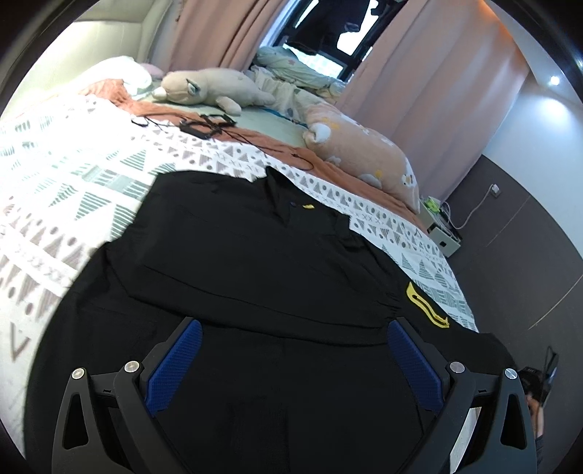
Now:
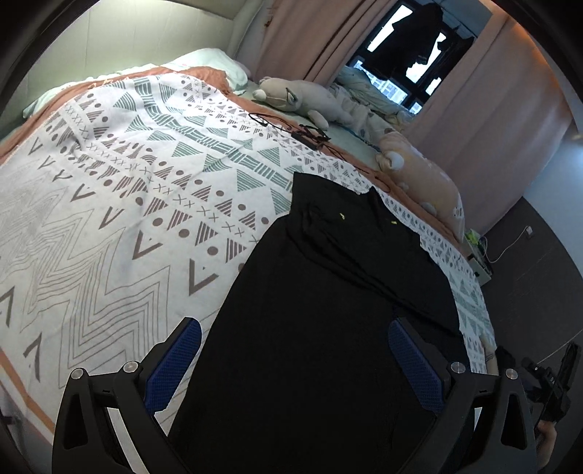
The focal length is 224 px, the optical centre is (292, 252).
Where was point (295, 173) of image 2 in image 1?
[159, 175]
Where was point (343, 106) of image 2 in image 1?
[265, 87]
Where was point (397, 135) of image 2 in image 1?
[324, 106]
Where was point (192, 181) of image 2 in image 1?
[34, 223]
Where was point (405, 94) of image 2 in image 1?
[340, 67]
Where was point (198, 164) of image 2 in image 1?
[48, 198]
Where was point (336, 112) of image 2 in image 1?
[250, 94]
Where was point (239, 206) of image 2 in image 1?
[69, 241]
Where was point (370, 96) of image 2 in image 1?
[294, 72]
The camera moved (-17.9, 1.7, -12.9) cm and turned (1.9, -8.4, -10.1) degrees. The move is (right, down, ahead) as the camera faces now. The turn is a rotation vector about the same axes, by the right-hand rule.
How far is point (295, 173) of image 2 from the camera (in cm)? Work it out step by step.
In image 1: (159, 175)
Lens distortion: too large to triangulate
Estimated depth ≈ 50.9 cm
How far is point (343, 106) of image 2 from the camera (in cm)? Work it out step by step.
In image 1: (265, 87)
Lens distortion: too large to triangulate
Estimated depth ≈ 128.4 cm
